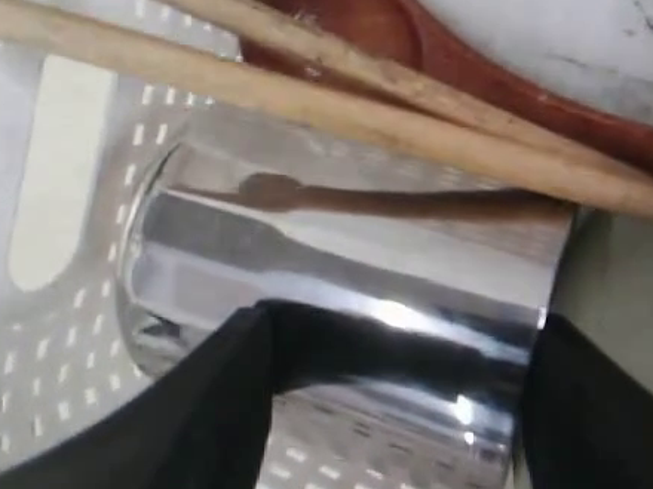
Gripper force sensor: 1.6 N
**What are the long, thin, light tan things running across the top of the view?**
They look like a pair of wooden chopsticks.

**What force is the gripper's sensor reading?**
1.6 N

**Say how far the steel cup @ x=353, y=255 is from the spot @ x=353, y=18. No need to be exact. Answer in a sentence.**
It's about 8 centimetres.

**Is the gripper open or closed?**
The gripper is open, with its two dark fingers spread apart.

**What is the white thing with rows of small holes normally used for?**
It looks like a basket, normally used for holding things or letting water drain off them.

